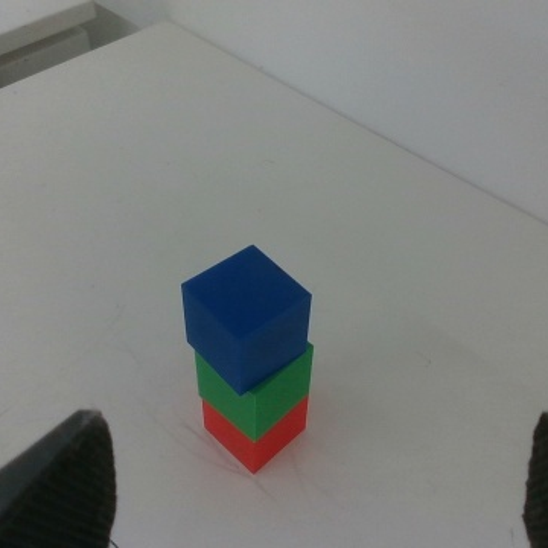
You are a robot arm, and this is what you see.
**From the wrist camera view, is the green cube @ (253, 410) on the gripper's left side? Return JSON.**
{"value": true}

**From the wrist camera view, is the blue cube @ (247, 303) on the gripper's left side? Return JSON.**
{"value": true}

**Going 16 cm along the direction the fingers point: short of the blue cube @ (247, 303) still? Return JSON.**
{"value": true}

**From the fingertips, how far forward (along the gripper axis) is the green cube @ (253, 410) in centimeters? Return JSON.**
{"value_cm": 24.7}

